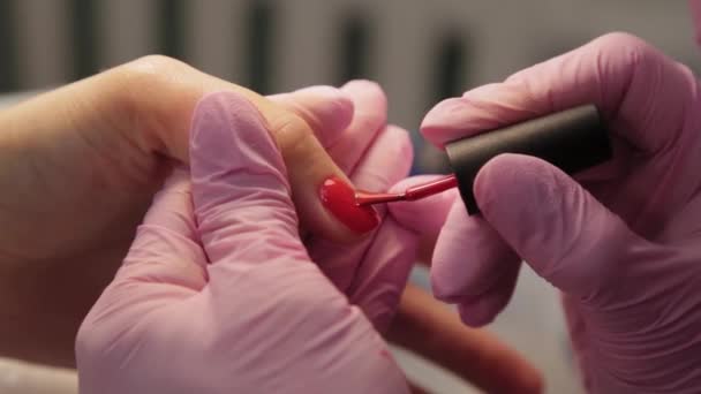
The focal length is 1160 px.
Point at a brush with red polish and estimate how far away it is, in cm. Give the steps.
Pixel: (526, 137)
Edges: (355, 202), (604, 126)
Apparent size = sqrt((604 - 355)**2 + (202 - 126)**2) = 260 px
Actual size ~ 6.2 cm
Depth = focal length * actual size / apparent size = 1160 * 6.2 / 260 = 27.7 cm
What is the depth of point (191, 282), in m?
0.269
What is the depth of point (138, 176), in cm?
29.5
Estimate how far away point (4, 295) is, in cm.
32.1
